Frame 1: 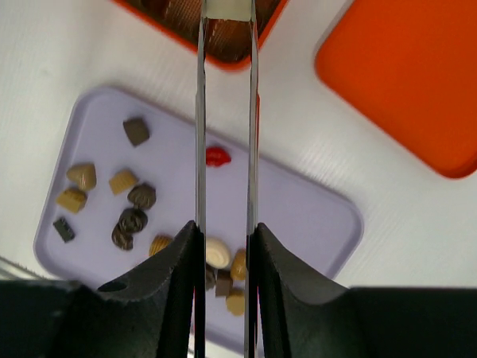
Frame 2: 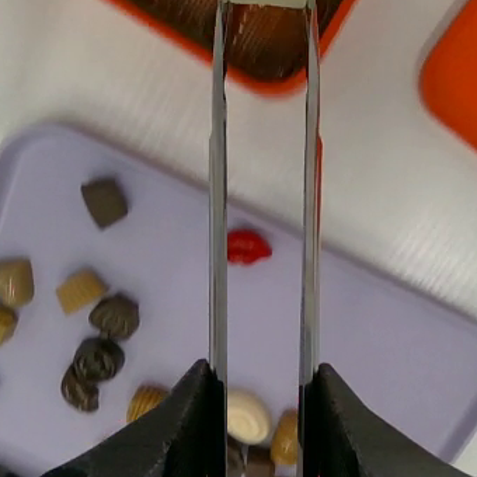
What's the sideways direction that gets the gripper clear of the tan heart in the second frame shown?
Right

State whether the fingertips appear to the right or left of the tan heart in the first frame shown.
Right

